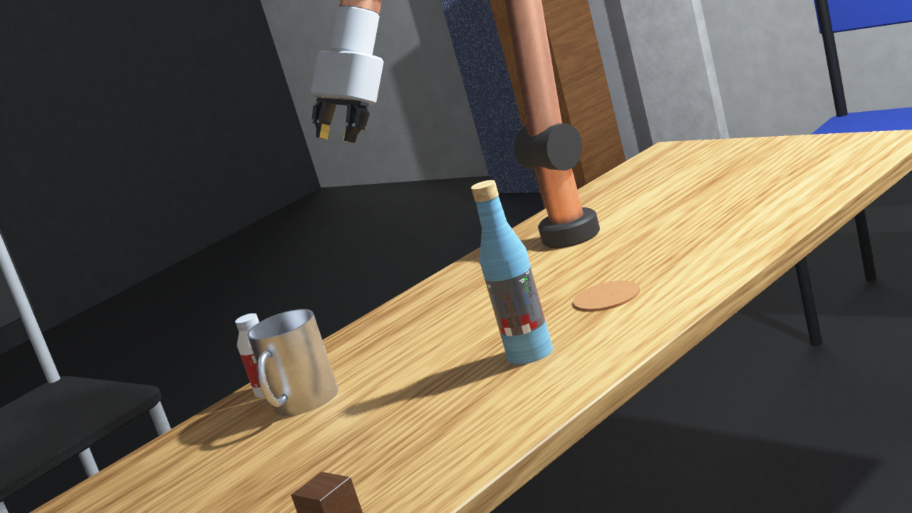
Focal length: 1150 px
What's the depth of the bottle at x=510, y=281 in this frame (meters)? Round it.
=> about 1.4 m
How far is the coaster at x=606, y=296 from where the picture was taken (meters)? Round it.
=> about 1.6 m
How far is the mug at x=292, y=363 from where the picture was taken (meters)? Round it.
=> about 1.5 m
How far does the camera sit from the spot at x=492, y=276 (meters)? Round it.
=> about 1.4 m
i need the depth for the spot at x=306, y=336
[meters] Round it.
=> about 1.5 m
